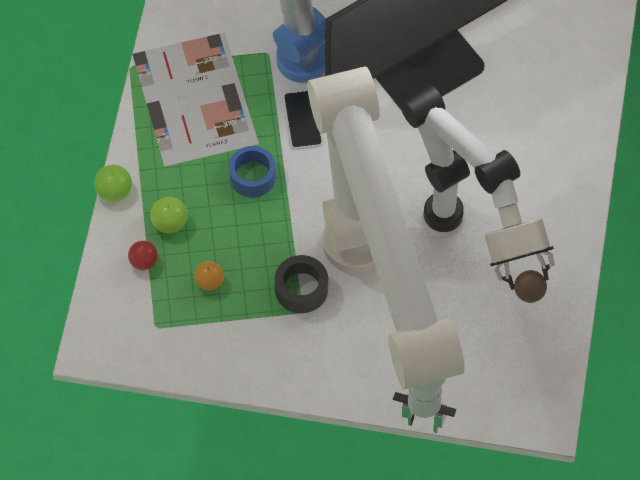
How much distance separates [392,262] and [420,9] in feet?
2.311

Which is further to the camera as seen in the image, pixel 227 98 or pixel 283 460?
pixel 283 460

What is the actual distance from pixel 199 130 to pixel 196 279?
384mm

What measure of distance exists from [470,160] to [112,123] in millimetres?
1695

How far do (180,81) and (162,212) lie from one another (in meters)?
0.373

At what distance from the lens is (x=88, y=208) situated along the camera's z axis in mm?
6373

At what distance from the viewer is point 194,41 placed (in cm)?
550.3

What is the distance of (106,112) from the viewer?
650.9 cm

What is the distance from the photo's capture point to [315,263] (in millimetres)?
5187

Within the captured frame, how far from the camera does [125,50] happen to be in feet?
21.652

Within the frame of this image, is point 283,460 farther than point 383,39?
Yes

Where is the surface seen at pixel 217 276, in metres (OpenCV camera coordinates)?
(-0.213, 0.076, 5.172)

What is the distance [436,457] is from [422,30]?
1218 mm

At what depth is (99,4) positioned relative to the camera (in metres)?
6.669

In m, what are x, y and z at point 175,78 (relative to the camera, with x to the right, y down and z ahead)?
(-0.316, -0.354, 5.457)

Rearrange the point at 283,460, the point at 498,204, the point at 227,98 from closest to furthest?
the point at 498,204 → the point at 227,98 → the point at 283,460

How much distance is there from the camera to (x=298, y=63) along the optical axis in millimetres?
5428

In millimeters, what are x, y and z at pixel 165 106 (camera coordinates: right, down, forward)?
(-336, -291, 5423)

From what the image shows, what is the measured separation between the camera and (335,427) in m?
6.085

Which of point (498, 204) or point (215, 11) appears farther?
point (215, 11)

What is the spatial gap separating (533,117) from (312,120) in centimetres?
48.0

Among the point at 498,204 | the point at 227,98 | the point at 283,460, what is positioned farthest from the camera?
the point at 283,460

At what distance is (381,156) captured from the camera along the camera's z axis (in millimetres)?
4882
